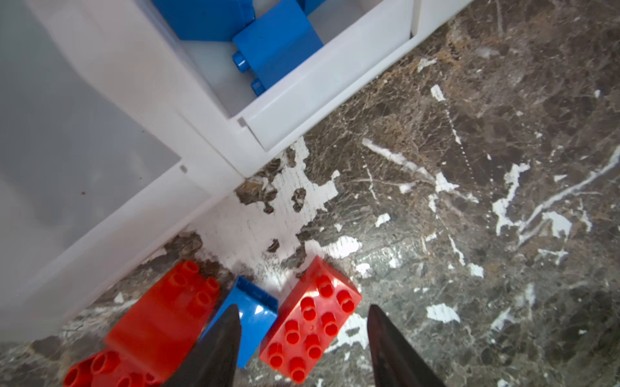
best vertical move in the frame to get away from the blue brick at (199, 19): down
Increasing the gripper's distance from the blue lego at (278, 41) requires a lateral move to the right.
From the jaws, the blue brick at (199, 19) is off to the left as seen in the photo.
